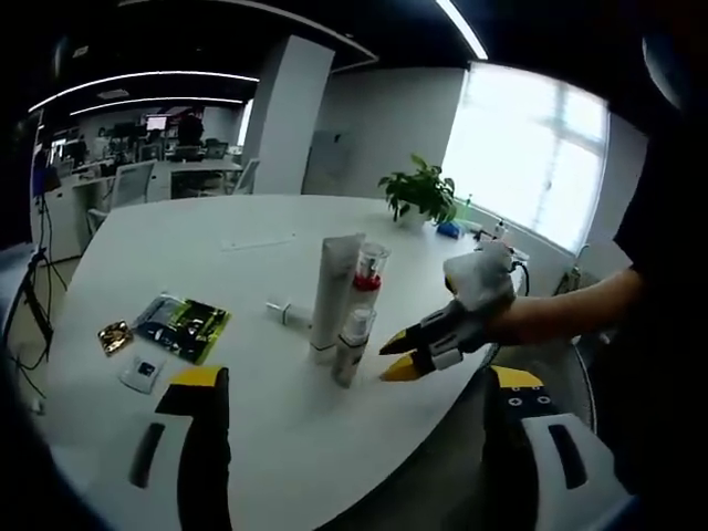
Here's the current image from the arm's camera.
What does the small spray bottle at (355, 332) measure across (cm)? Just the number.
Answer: 3.2
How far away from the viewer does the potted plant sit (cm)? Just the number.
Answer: 101.7
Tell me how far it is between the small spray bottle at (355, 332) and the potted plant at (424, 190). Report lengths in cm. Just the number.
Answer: 92.9
